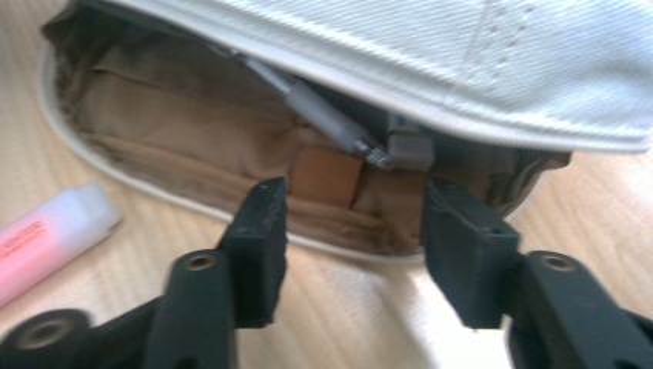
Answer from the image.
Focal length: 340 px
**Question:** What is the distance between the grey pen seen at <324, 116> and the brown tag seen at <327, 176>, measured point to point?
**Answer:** ~0.027 metres

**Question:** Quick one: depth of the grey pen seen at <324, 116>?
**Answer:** ~0.140 metres

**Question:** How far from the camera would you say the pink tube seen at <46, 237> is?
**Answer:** ~0.125 metres

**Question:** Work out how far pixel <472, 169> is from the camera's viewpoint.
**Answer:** ~0.139 metres

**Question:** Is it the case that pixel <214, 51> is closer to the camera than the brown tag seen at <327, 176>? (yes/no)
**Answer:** no

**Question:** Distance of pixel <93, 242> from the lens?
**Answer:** ~0.133 metres

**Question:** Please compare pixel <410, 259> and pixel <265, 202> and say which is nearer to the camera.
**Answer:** pixel <265, 202>

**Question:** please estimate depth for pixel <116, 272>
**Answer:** ~0.132 metres

